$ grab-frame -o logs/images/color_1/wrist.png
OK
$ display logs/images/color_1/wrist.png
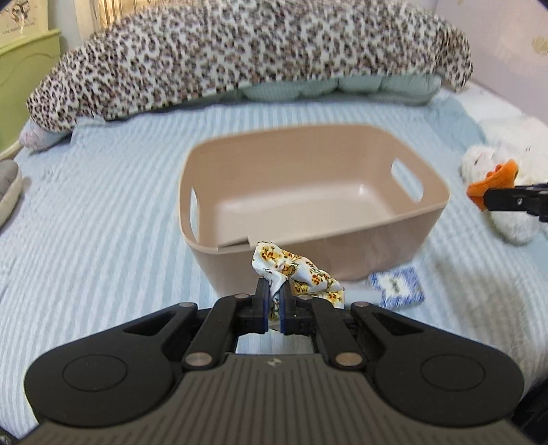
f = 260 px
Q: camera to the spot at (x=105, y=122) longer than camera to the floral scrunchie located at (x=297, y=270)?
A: yes
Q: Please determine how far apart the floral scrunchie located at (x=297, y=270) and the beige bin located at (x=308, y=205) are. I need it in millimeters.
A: 260 mm
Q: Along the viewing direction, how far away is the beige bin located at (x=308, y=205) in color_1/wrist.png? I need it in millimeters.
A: 393 mm
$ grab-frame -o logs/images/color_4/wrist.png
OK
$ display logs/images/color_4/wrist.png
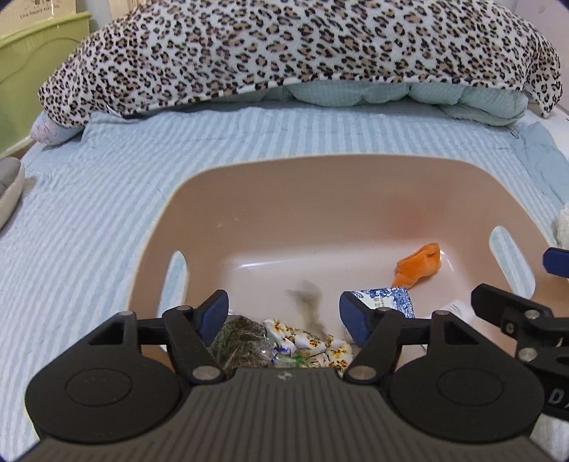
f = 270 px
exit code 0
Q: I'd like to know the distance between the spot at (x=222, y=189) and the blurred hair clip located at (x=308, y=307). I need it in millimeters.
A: 134 mm
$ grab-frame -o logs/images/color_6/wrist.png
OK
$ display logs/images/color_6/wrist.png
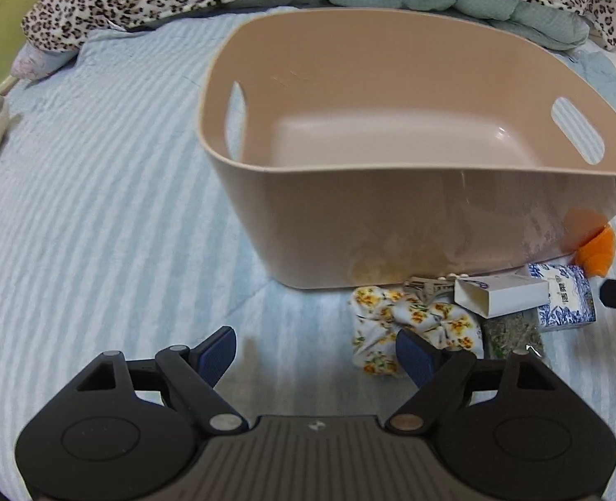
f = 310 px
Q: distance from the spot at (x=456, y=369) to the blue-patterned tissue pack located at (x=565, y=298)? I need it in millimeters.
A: 151 mm
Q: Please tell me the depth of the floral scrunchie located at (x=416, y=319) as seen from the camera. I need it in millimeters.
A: 152 mm
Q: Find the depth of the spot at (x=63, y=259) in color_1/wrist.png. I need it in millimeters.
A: 304 mm
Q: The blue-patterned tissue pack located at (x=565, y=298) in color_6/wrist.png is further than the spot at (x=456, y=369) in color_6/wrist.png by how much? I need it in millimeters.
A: 75 mm
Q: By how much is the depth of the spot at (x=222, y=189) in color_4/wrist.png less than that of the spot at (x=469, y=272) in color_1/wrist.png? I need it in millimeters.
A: 67 mm
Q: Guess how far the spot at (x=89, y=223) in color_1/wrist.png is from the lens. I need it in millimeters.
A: 357 mm
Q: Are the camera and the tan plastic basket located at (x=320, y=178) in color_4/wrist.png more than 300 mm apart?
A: no
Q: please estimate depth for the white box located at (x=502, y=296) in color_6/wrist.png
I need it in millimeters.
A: 136 mm
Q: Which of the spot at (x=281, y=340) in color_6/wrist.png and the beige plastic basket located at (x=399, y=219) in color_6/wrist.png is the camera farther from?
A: the spot at (x=281, y=340) in color_6/wrist.png
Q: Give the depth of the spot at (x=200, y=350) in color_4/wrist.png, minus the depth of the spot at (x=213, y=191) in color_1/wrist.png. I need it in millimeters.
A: -297 mm
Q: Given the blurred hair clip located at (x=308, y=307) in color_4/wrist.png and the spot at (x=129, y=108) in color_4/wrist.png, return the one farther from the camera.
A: the spot at (x=129, y=108) in color_4/wrist.png
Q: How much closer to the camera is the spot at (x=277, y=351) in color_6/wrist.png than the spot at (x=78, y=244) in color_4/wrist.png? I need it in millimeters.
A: 119 mm
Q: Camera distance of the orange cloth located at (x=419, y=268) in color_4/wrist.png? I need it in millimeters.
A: 230 mm
